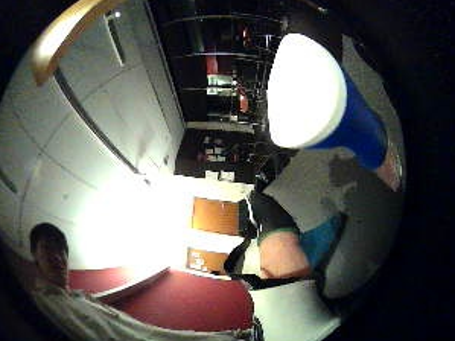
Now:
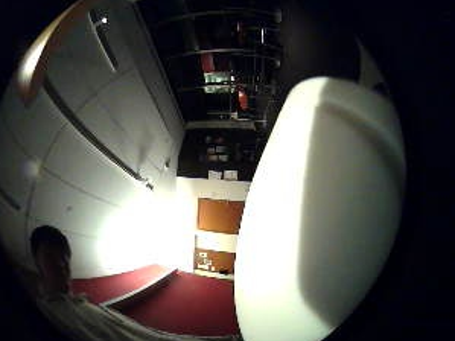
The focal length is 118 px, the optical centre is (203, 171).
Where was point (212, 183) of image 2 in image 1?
[209, 183]
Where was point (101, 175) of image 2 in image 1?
[100, 166]
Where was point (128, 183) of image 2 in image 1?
[126, 176]
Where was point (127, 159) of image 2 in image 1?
[127, 152]
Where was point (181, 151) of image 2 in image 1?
[180, 150]
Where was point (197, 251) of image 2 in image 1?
[190, 251]
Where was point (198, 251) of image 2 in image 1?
[191, 251]
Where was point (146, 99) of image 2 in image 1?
[150, 96]
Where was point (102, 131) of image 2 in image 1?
[105, 123]
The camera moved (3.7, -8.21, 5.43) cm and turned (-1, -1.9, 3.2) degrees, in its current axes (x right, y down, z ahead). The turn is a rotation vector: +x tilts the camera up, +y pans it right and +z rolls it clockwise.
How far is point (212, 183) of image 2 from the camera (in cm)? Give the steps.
In image 1: (209, 183)
Lens distortion: small
With the camera's turn undone = (209, 183) rotated by (1, 1.9, -3.2) degrees = (214, 180)
Parallax in y = 180 − 183 = -3 px, too small to triangulate
Depth ≈ 436.1 cm
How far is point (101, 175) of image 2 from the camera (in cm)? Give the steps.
In image 1: (100, 166)
Lens distortion: too large to triangulate
Depth ≈ 147.1 cm
